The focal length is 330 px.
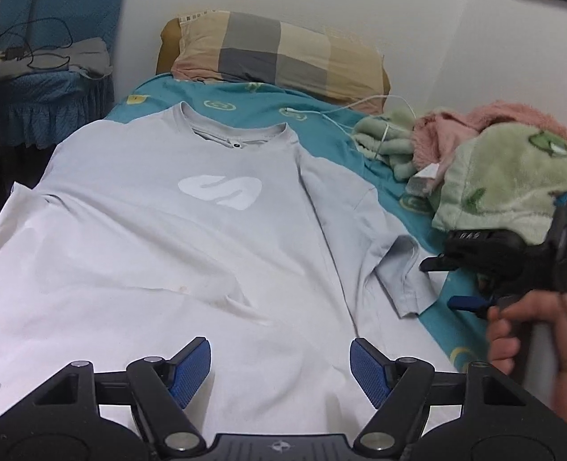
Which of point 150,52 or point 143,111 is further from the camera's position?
point 150,52

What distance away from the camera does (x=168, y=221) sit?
316 millimetres

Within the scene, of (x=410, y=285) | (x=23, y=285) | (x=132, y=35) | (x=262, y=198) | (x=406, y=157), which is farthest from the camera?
(x=132, y=35)

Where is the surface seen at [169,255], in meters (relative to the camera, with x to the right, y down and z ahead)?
(-0.100, 0.021, 0.283)

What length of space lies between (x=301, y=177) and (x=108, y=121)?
32.0 centimetres

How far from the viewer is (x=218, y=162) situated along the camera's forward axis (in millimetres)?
442

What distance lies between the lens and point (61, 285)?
219 mm

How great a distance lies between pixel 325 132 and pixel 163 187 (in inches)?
18.63

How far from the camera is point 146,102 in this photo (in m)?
0.65

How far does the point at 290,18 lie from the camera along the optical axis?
1.08 meters

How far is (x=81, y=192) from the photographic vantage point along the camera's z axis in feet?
1.06

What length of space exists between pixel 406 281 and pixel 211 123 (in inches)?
15.83

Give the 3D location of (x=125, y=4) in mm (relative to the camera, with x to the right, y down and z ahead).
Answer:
(-581, -870, 951)

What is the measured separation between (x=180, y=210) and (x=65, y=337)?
18.9 centimetres

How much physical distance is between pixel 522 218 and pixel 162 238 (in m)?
0.41

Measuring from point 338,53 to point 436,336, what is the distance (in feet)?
3.29

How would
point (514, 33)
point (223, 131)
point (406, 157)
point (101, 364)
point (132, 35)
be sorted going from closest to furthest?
1. point (101, 364)
2. point (223, 131)
3. point (406, 157)
4. point (514, 33)
5. point (132, 35)

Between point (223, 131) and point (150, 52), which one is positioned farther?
point (150, 52)

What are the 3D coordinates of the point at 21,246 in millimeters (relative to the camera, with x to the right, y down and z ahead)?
(-241, 7, 242)

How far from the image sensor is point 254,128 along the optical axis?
2.094ft

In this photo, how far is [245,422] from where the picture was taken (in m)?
0.17

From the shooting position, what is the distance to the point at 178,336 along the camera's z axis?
0.657ft
